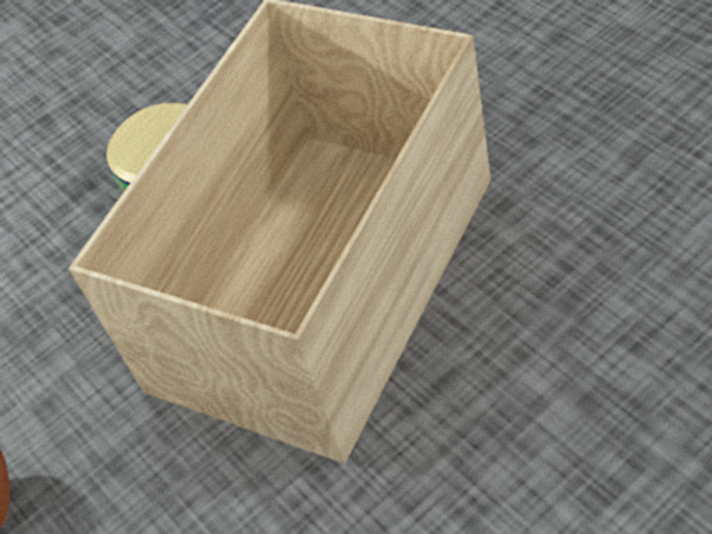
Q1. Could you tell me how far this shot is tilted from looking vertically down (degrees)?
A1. 39

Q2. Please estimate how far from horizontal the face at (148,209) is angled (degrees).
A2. 90

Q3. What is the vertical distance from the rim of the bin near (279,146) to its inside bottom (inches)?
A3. 5

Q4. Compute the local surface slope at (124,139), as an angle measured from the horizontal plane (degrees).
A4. 0

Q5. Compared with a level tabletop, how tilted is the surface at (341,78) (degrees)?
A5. 90

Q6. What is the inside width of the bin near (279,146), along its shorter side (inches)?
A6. 6

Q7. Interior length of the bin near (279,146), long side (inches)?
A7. 10

